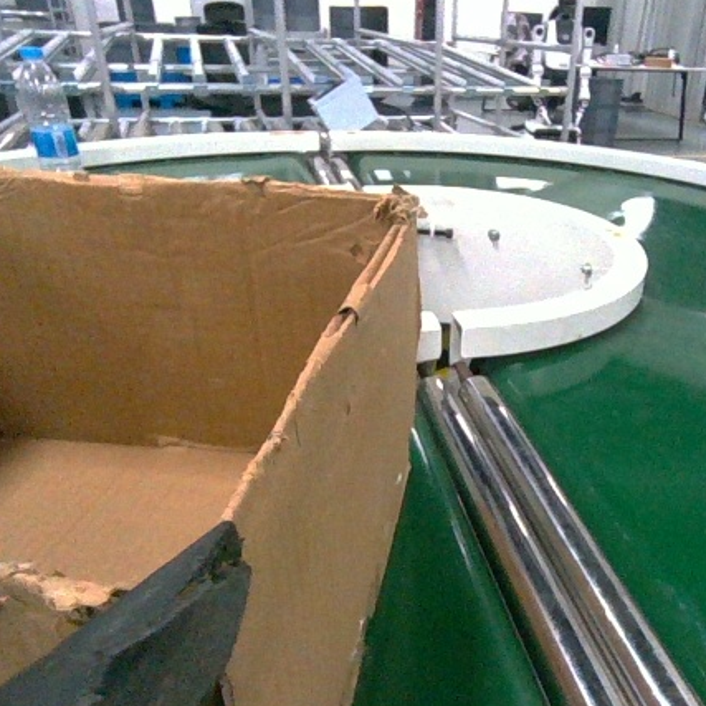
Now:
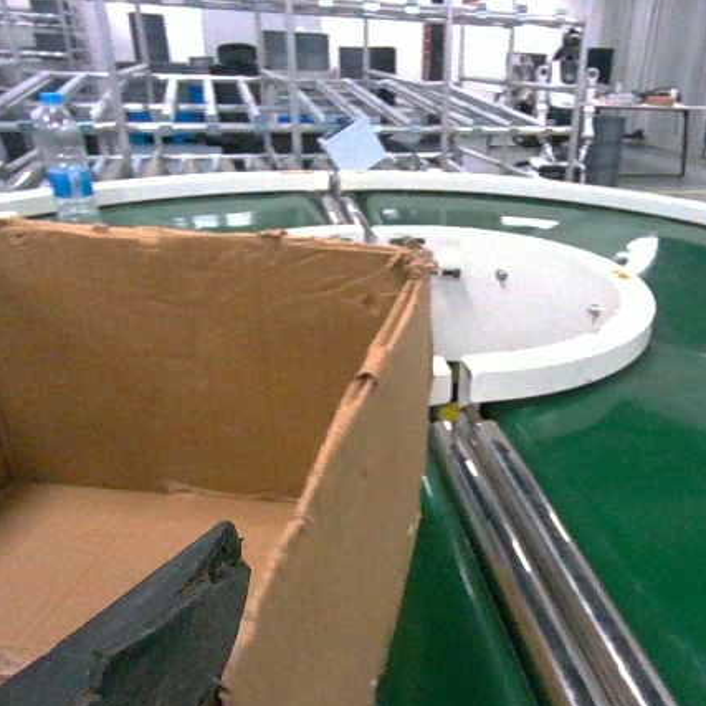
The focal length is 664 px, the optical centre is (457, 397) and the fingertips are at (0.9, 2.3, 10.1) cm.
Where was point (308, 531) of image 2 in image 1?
[286, 451]
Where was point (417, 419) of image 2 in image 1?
[404, 364]
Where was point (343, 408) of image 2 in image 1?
[324, 340]
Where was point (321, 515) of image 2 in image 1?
[300, 438]
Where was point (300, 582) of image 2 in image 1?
[280, 500]
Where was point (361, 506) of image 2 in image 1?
[344, 440]
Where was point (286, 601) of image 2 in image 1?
[266, 515]
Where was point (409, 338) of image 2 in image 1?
[393, 278]
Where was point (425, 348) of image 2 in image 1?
[412, 294]
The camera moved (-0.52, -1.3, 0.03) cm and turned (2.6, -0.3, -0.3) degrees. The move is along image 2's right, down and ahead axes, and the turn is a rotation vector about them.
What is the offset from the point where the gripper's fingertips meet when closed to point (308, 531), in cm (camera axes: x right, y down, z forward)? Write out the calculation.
Same point in image 1: (286, 451)
Lens distortion: small
Corrected for the turn = (286, 451) rotated by (-2.6, 0.3, 0.3) degrees = (289, 480)
Parallax in y = 480 - 531 = -51 px
Pixels from centre = 480 - 397 = 83 px
Depth = (focal length × move down - pixels from centre × move ahead) / parallax = (664 × (-1.3) - 83 × 0.03) / (-51) = (-863.2 - 2.49) / (-51) = -865.69 / (-51) = 17.0 cm
Right of the camera = (x - centre x) × depth / focal length = (308 - 457) × 17.0 / 664 = -3.8 cm
Down from the camera = (y - centre y) × depth / focal length = (531 - 397) × 17.0 / 664 = 3.4 cm
From the fingertips = (right, down, depth) - fingertips = (-3.8, 3.4, 17.0) - (0.9, 2.3, 10.1) = (-4.7, 1.1, 6.9) cm
Would closing now pinch that exact spot? no
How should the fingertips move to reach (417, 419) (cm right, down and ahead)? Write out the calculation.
Same point in image 1: (404, 364)
Lens distortion: small
Corrected for the turn = (404, 364) rotated by (-2.6, 0.3, 0.3) degrees = (408, 394)
Parallax in y = 394 - 419 = -25 px
Pixels from centre = 394 - 397 = -3 px
Depth = (focal length × move down - pixels from centre × move ahead) / parallax = (664 × (-1.3) - (-3) × 0.03) / (-25) = (-863.2 - (-0.09)) / (-25) = -863.11 / (-25) = 34.5 cm
Right of the camera = (x - centre x) × depth / focal length = (417 - 457) × 34.5 / 664 = -2.1 cm
Down from the camera = (y - centre y) × depth / focal length = (419 - 397) × 34.5 / 664 = 1.1 cm
From the fingertips = (right, down, depth) - fingertips = (-2.1, 1.1, 34.5) - (0.9, 2.3, 10.1) = (-3.0, -1.2, 24.4) cm
Would closing now pinch that exact spot? no
